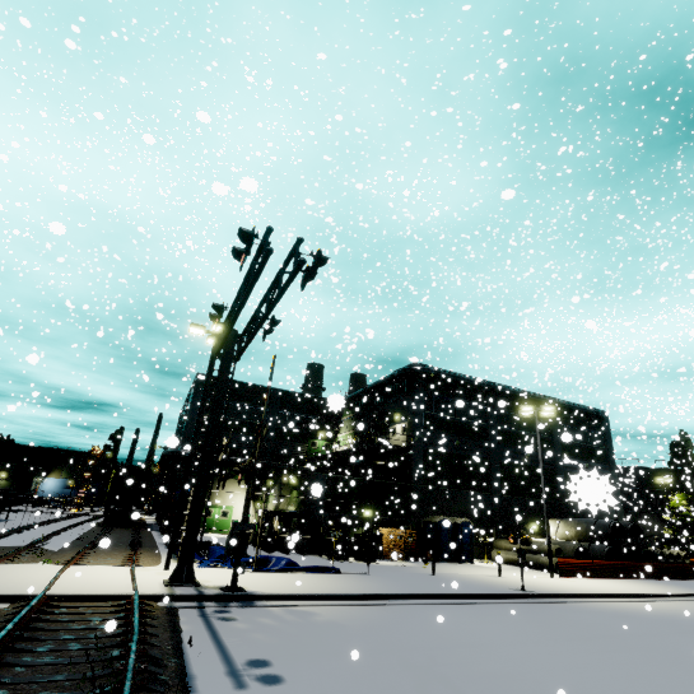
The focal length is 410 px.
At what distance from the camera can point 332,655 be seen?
820cm

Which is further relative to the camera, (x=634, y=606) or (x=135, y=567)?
(x=634, y=606)

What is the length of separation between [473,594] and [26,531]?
26.6 meters

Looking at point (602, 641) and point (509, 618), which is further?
point (509, 618)

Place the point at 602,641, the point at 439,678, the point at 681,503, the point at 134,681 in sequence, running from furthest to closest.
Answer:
the point at 681,503, the point at 602,641, the point at 439,678, the point at 134,681

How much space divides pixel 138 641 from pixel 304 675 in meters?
3.01

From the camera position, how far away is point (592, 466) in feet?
132

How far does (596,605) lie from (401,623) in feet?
34.8

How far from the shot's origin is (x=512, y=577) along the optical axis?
837 inches

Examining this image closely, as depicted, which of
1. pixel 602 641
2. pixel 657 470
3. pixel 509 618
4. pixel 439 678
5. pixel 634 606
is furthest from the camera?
pixel 657 470

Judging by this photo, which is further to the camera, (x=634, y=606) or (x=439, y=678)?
(x=634, y=606)

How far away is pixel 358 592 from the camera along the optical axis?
1350cm

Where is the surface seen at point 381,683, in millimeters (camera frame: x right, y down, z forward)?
(609, 5897, 6960)

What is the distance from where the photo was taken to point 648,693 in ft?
24.3

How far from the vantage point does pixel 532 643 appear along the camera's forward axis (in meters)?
10.1

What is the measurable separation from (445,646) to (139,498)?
35215 millimetres

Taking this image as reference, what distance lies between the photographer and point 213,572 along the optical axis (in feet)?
51.0

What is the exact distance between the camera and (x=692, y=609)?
17211 millimetres

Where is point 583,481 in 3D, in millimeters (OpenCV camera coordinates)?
(932, 537, 1571)

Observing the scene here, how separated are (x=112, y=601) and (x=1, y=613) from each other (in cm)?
235

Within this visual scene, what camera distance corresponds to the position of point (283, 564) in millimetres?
18101

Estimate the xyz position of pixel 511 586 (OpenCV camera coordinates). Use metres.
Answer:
(7.41, 10.84, 17.93)

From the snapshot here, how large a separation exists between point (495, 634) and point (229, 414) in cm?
3587
